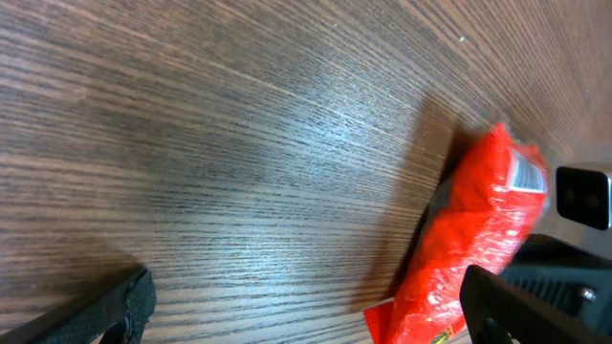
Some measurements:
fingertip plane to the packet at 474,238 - 6.0 cm
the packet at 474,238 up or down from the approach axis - down
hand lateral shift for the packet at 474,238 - 8.9 cm right
